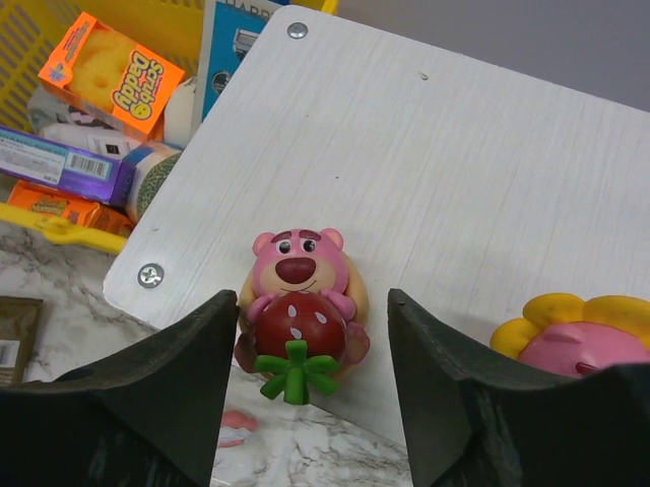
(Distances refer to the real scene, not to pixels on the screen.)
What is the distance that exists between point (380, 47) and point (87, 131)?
43.1 cm

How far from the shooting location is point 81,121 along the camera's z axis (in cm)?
51.2

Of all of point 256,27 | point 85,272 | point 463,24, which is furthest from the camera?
point 85,272

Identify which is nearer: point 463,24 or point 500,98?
point 500,98

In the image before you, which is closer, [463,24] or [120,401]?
[120,401]

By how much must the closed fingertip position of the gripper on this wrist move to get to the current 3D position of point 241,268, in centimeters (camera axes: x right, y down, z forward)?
(-3.4, -0.9, 3.4)

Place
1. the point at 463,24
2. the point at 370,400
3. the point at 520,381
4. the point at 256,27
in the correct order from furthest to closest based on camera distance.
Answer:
the point at 463,24
the point at 256,27
the point at 370,400
the point at 520,381

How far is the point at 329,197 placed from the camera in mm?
194

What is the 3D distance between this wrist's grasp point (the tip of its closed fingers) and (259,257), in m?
0.026

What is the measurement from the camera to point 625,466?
0.035 metres

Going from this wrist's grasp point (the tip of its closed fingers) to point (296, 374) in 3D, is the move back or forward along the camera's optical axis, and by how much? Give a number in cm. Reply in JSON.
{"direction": "back", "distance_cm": 3.2}

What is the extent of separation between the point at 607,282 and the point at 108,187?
17.17 inches

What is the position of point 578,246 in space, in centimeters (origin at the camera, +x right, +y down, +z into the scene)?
(11.6, 0.0, 18.2)

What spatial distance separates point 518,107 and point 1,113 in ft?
2.066

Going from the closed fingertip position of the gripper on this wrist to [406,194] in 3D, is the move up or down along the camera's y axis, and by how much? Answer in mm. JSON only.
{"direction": "up", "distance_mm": 45}

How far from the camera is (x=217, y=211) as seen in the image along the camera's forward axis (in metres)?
0.193

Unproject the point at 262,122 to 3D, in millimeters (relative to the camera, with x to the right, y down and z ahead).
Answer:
(-34, -65, 210)

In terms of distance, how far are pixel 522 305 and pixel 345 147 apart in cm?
11.2

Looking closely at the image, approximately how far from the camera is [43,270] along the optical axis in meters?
0.557

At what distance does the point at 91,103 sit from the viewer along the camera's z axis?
483 millimetres

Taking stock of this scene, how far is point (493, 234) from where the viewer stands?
0.185 metres

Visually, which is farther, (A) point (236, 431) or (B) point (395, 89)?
(A) point (236, 431)

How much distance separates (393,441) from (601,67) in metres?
0.459

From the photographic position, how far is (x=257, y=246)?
0.161m

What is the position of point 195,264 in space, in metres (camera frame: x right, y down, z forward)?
(-0.061, 0.009, 0.184)

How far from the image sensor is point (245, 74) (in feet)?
0.725

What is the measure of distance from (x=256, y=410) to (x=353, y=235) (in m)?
0.379
